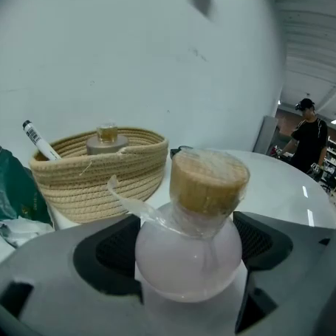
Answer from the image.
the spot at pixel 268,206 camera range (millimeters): 170
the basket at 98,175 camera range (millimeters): 117
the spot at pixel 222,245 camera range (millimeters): 72
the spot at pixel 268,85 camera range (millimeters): 546
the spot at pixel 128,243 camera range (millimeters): 85
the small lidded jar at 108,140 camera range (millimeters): 157
